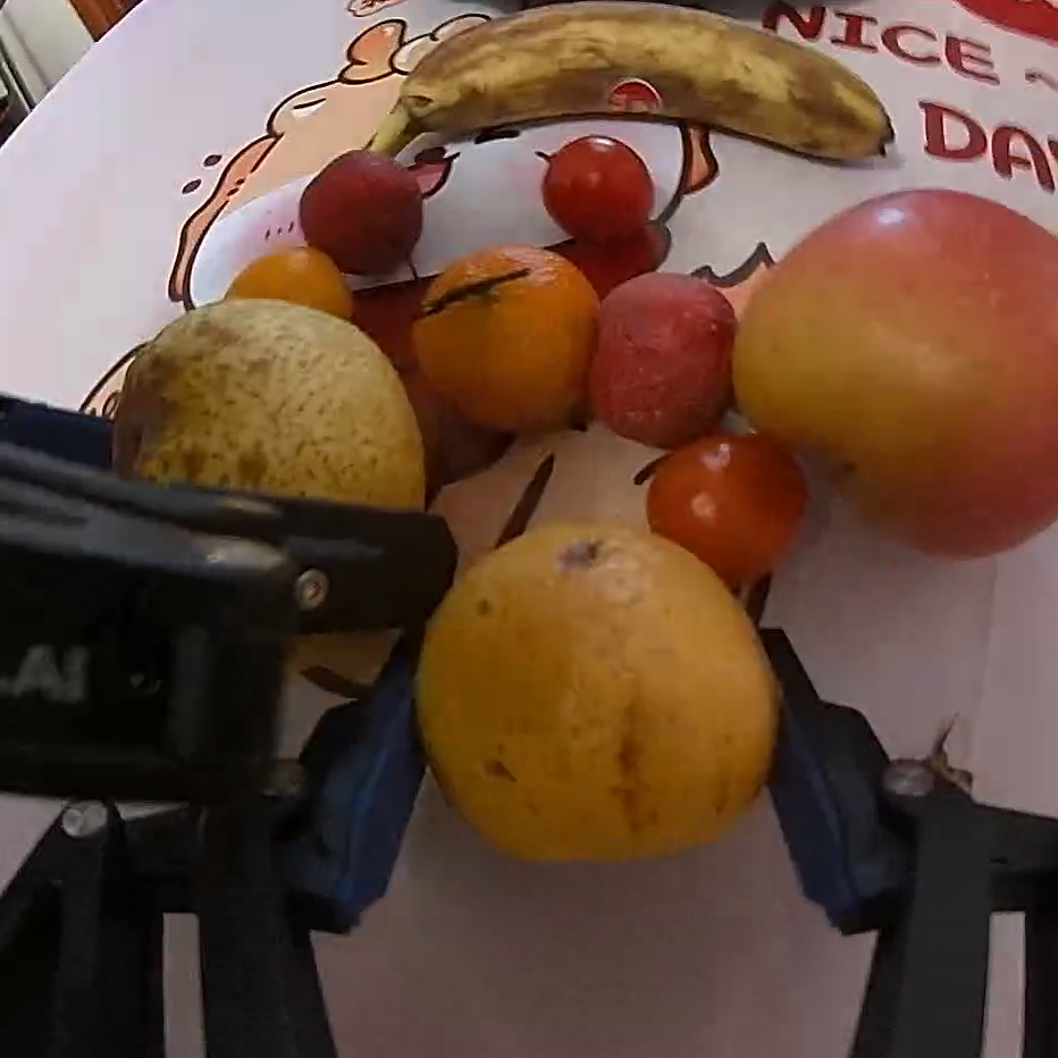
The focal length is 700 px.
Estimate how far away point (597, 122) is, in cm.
19.7
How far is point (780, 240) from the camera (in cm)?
17.0
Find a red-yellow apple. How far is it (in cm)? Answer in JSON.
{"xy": [932, 344], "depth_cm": 8.8}
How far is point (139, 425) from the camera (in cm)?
9.7
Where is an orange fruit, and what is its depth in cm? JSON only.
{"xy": [504, 334], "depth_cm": 12.7}
